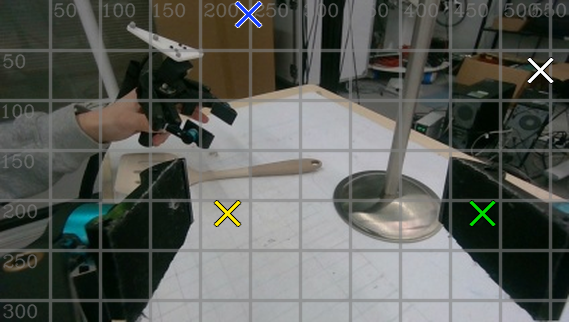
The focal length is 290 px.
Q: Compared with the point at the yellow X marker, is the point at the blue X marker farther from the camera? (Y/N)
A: Y
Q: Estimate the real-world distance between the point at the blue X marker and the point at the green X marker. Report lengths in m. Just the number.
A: 2.17
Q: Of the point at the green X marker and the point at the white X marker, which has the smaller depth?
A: point at the green X marker
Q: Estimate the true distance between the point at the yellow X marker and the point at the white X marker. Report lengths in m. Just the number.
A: 2.63
